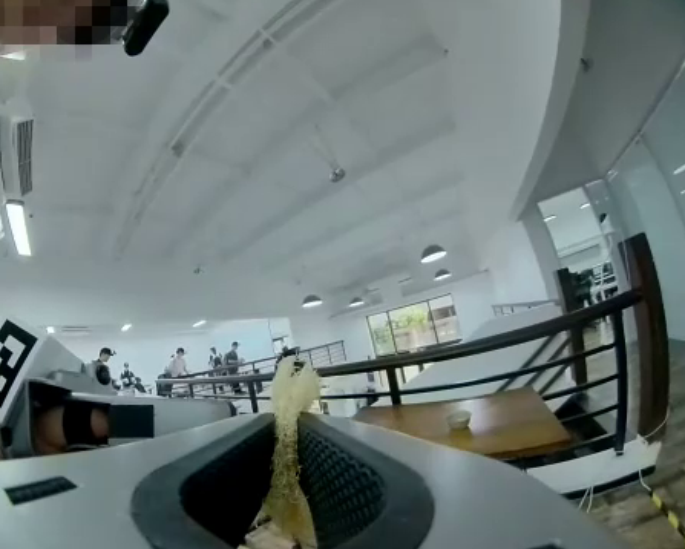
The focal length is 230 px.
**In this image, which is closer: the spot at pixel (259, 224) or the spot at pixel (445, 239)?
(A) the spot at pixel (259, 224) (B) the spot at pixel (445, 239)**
(A)

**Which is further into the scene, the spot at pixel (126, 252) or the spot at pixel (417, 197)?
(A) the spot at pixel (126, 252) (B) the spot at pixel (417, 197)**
(B)

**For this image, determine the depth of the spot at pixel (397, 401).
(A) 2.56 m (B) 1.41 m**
(B)

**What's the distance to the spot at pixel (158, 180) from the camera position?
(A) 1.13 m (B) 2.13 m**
(B)

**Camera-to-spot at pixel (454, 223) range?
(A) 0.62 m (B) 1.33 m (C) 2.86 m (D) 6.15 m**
(D)

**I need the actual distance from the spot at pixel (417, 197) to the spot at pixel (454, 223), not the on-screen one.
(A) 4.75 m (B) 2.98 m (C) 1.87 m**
(C)

